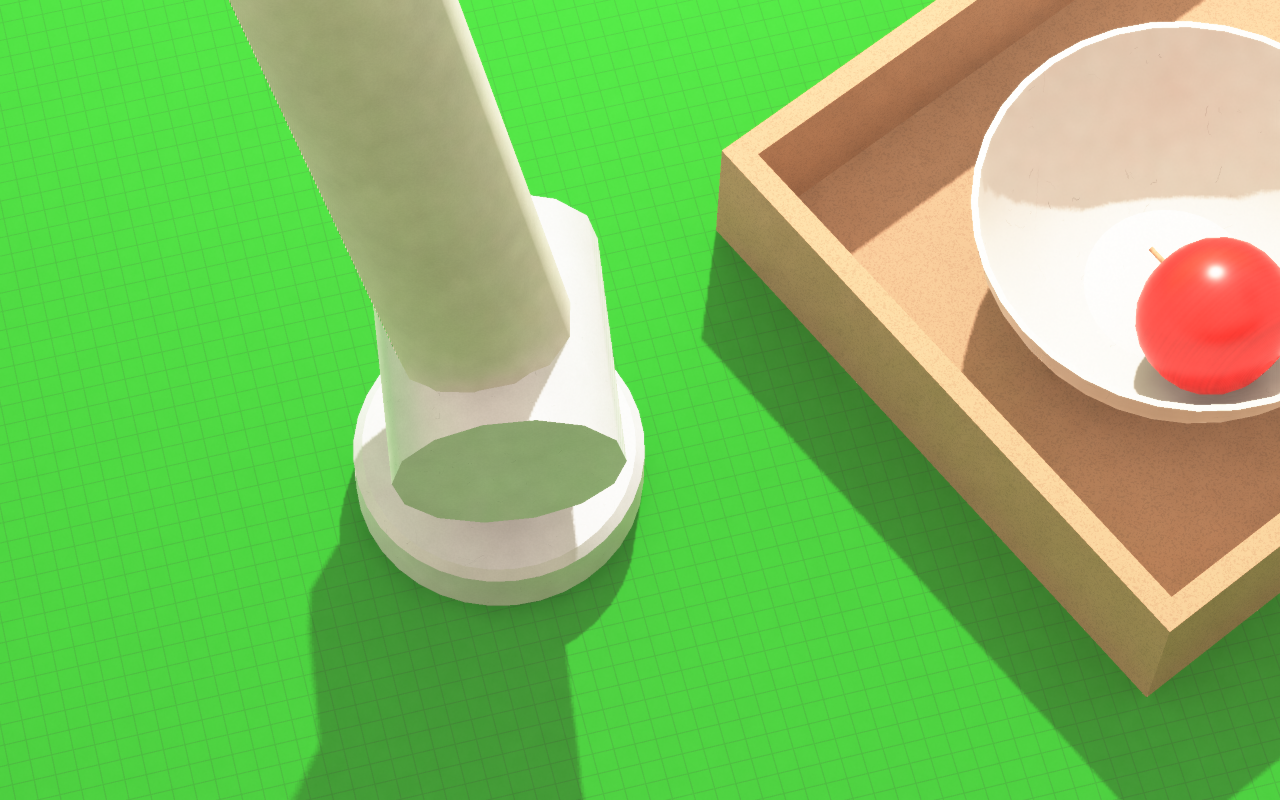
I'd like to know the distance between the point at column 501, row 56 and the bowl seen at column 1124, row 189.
0.30 m
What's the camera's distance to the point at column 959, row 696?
1.76 m
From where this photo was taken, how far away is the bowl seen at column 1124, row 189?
1.87 m
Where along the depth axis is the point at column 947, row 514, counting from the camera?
1.80 m
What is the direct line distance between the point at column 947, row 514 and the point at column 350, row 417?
0.27 m
